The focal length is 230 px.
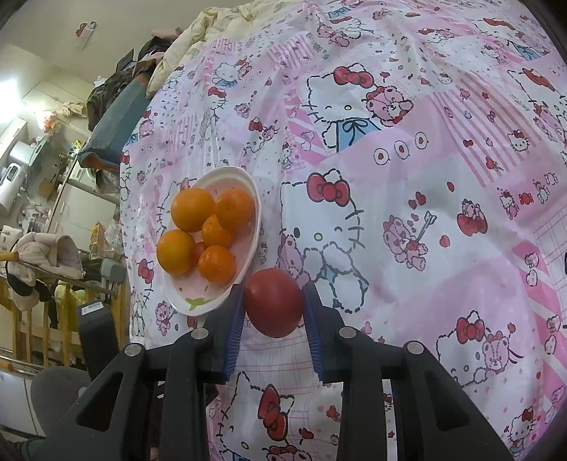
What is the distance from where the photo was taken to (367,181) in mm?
190

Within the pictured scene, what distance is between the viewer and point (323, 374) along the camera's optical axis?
0.063m

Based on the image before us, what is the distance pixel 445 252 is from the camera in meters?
0.136

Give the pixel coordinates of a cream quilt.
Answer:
[223,20]

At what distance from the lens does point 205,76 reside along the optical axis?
1.359 ft

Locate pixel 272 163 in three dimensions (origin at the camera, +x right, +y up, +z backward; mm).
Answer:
(-12, 81, -267)

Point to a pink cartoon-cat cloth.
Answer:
(411, 179)

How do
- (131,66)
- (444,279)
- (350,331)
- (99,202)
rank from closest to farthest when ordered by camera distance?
(350,331) < (444,279) < (131,66) < (99,202)

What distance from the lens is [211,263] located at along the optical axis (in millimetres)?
231

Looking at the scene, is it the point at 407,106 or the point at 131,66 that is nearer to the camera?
the point at 407,106

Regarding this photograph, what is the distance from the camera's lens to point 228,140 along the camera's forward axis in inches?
12.78

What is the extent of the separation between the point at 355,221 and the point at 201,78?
0.532 meters

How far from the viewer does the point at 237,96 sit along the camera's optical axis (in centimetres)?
38.0

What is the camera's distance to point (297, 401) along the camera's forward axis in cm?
14.6

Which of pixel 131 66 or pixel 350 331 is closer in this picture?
pixel 350 331

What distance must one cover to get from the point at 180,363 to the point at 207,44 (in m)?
0.843

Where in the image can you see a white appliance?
[5, 186]

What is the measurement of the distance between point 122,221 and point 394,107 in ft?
1.945

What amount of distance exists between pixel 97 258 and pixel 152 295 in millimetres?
2022

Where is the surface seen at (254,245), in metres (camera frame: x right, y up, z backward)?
(-0.027, -0.014, -0.213)
